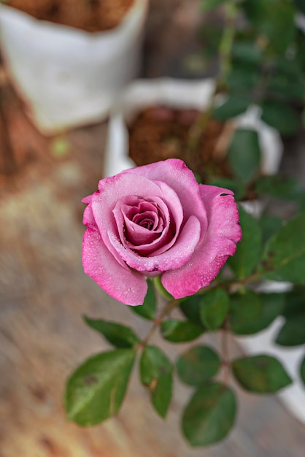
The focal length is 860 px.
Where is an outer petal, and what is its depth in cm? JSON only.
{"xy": [209, 245], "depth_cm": 45.0}
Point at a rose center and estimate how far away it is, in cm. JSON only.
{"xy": [148, 220], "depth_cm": 45.8}
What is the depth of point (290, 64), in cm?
81.4
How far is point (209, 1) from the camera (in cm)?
79.3
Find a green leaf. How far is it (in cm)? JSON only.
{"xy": [98, 387], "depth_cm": 55.0}
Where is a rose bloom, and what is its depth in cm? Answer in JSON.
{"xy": [157, 231], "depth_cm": 45.0}
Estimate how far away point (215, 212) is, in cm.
45.4
